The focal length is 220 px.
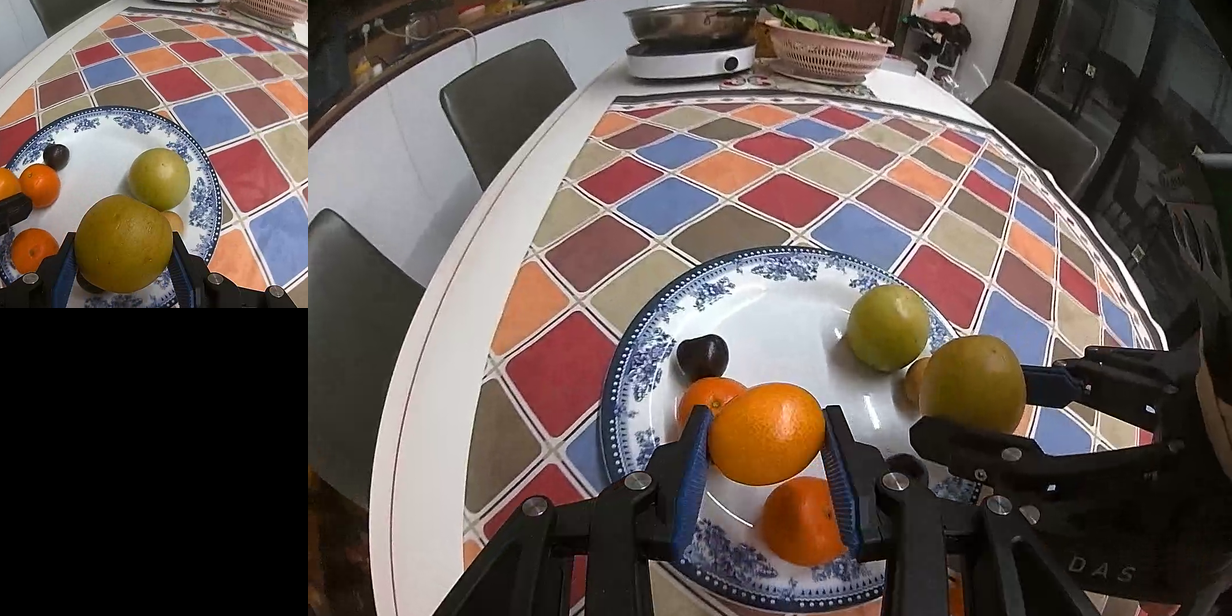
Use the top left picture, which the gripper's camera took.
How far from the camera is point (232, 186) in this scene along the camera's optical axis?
0.194 metres

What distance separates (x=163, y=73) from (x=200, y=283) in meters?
0.283

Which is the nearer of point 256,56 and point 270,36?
point 256,56

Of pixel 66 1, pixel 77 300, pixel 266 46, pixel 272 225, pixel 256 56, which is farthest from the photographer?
pixel 66 1

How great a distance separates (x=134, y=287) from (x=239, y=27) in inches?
21.17

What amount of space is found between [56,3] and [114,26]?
370 mm

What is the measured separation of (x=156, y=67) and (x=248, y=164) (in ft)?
0.640

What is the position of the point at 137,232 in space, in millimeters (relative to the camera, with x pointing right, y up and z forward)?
(-7, -33, 88)

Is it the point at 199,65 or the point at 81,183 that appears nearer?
the point at 81,183

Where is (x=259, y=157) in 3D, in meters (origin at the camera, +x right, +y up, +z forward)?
(0.112, 0.000, 0.212)

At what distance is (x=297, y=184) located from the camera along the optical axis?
0.630 feet

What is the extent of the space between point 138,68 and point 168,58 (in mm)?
55

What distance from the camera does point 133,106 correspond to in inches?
10.25

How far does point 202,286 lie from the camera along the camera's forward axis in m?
0.070

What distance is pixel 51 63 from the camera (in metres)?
0.353

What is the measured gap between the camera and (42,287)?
0.205 feet

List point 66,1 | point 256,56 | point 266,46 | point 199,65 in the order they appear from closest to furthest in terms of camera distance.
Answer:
point 199,65 < point 256,56 < point 266,46 < point 66,1

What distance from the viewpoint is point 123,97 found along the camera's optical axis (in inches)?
10.75

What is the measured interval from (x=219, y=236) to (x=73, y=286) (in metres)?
0.126

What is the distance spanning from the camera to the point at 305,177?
0.644 ft

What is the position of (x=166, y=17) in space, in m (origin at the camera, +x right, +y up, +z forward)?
(0.042, 0.333, 0.455)

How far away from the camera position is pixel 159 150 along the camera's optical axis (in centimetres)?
16.3

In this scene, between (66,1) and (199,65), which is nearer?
(199,65)
